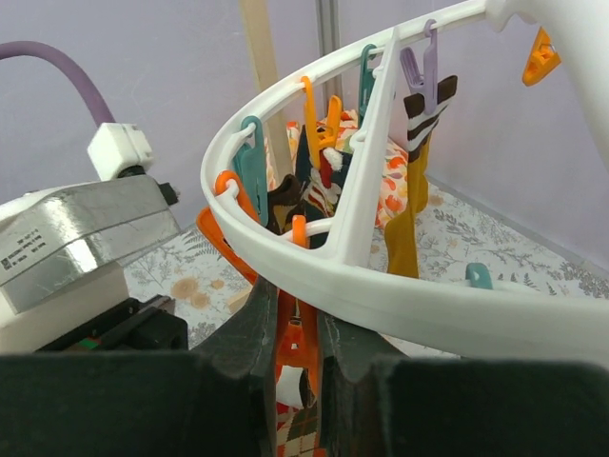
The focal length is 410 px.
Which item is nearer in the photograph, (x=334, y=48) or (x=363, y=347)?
(x=363, y=347)

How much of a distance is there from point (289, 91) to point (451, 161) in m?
0.580

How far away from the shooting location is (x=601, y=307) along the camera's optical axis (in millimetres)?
89

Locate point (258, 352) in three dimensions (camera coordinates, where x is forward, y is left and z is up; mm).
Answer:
(79, 9, -24)

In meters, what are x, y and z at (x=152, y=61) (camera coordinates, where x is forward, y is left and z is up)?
(0.628, 0.232, 0.256)

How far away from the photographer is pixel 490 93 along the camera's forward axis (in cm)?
62.2

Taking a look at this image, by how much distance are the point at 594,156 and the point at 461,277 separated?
0.798ft

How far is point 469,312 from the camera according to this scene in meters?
0.095

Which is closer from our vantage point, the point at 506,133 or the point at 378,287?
the point at 378,287

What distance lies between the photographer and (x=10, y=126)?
1.810 feet

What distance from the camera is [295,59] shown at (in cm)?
79.9

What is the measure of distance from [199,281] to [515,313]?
63.6 centimetres

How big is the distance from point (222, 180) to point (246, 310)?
76 mm

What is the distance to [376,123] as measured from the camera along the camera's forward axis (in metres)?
0.174

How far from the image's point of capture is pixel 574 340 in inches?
3.57

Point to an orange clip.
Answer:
(297, 335)

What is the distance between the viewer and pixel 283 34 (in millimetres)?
752

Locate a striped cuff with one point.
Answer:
(424, 116)
